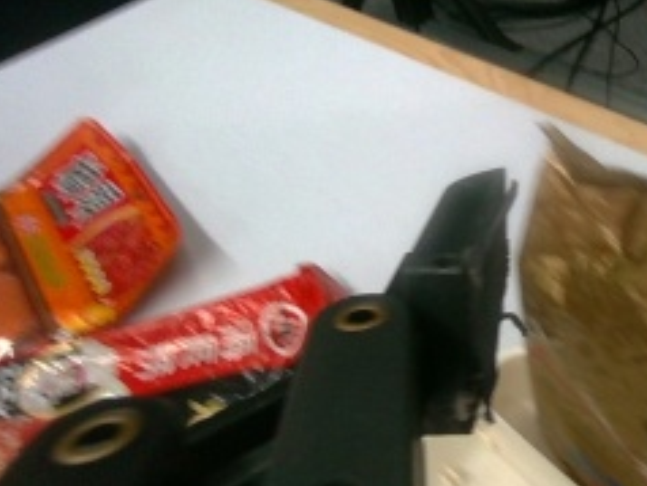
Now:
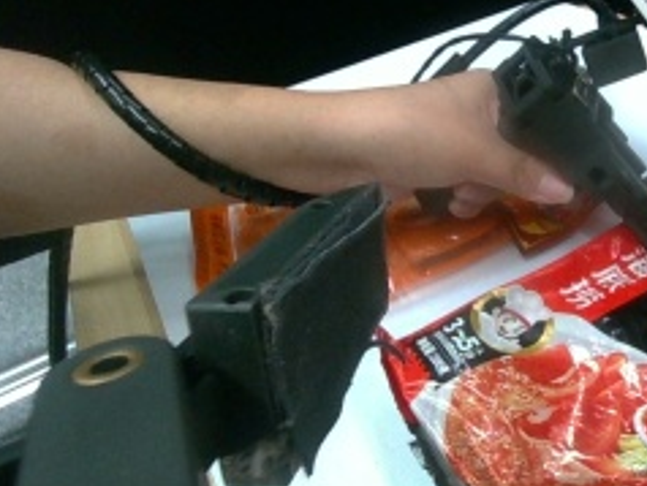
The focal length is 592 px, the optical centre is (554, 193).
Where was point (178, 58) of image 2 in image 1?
out of view
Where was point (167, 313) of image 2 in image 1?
out of view
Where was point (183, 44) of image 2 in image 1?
out of view
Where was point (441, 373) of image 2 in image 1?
out of view
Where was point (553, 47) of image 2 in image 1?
out of view
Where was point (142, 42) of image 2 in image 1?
out of view
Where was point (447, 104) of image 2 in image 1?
out of view
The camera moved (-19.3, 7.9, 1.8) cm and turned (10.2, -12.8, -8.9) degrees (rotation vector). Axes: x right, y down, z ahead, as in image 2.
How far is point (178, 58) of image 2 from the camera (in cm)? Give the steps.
Match in image 1: out of view, so can't triangulate
Depth by eye ≈ 107.3 cm
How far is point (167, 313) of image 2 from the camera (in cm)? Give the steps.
Match in image 1: out of view, so can't triangulate
Depth by eye ≈ 34.5 cm
